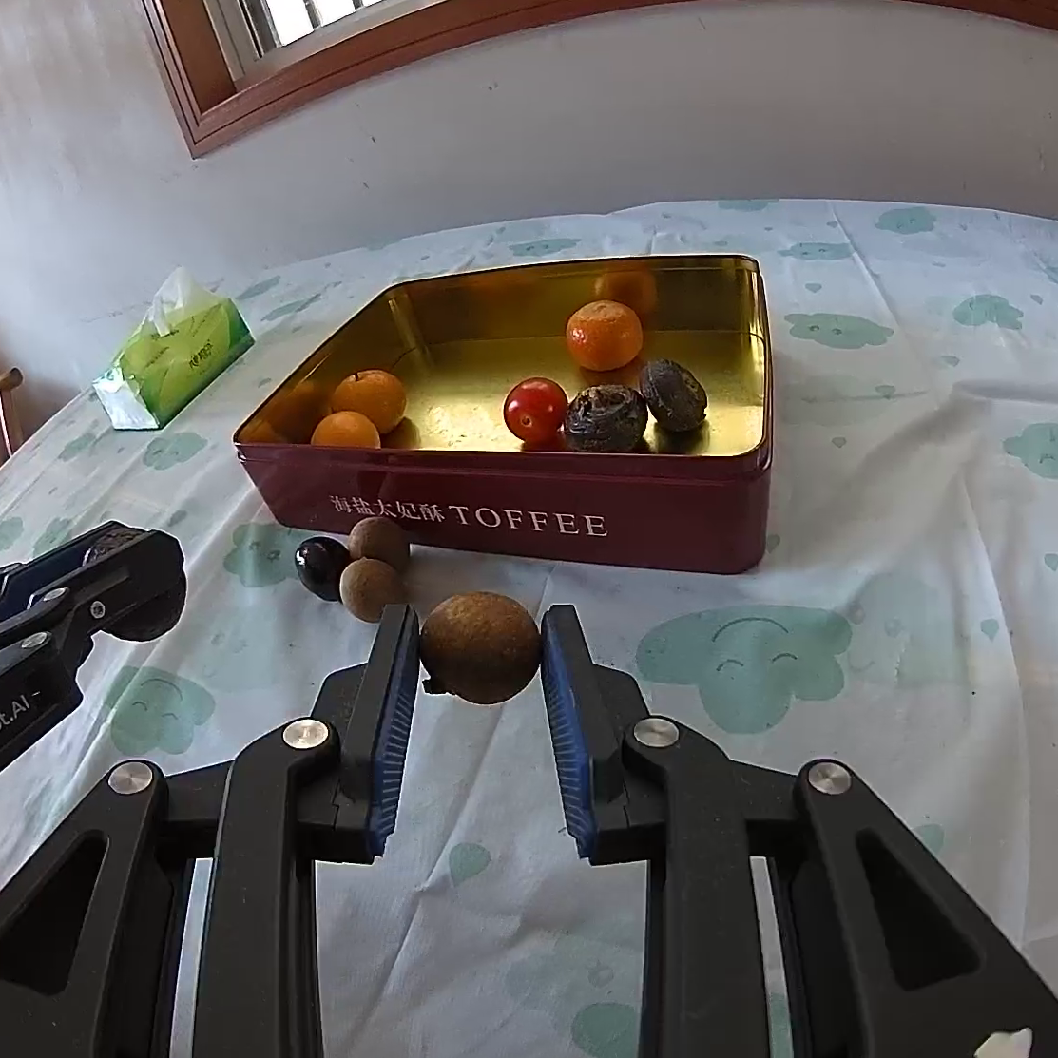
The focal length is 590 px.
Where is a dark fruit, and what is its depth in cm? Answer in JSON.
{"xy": [605, 416], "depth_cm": 24.4}
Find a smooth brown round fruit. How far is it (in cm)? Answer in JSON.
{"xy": [479, 644], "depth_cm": 11.0}
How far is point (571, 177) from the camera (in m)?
0.651
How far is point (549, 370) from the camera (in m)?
0.330
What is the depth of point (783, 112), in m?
0.490
